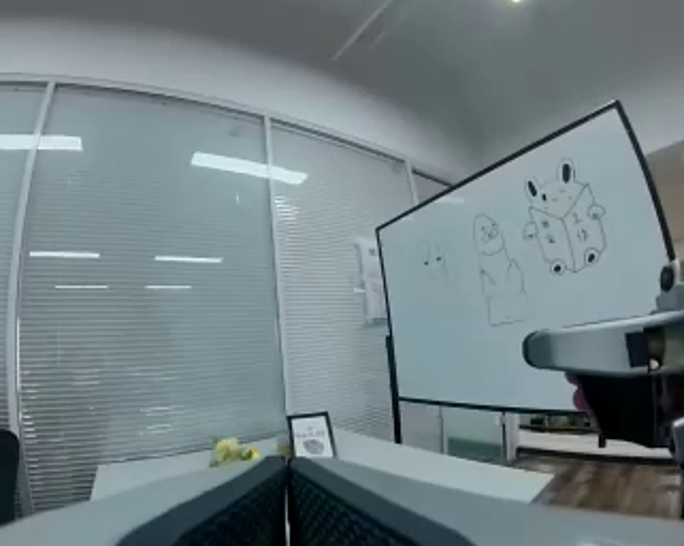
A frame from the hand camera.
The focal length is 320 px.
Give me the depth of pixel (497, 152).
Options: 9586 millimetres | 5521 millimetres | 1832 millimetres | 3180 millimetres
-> 3180 millimetres
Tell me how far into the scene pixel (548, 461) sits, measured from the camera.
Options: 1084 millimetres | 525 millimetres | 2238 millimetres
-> 2238 millimetres
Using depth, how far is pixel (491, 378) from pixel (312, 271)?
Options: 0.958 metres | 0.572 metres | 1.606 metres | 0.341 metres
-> 0.958 metres
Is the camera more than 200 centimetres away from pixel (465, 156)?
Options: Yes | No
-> Yes
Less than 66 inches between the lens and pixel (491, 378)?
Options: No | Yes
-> Yes
